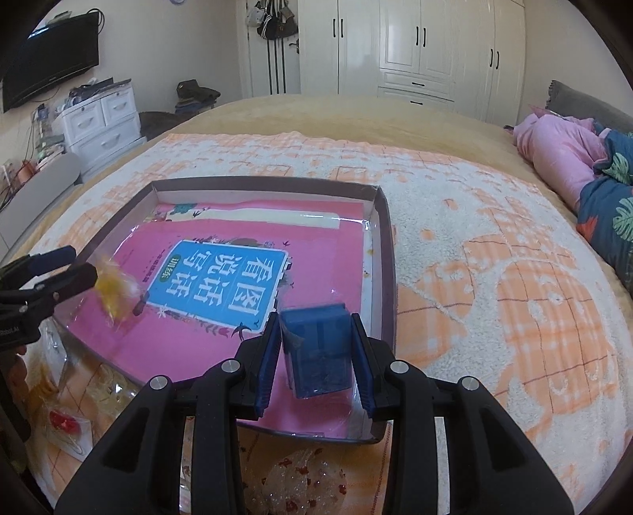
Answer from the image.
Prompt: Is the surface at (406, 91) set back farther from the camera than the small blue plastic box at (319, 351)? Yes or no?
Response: Yes

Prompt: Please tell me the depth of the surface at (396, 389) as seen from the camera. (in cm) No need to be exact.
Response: It's roughly 7 centimetres from the lens.

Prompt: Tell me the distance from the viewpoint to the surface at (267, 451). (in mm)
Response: 106 millimetres.

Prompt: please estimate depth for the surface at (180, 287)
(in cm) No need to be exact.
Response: Close to 19 centimetres.

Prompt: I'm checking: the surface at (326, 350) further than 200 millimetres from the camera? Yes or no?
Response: No

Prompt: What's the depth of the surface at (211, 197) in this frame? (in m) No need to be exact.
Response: Somewhere near 0.28 metres.

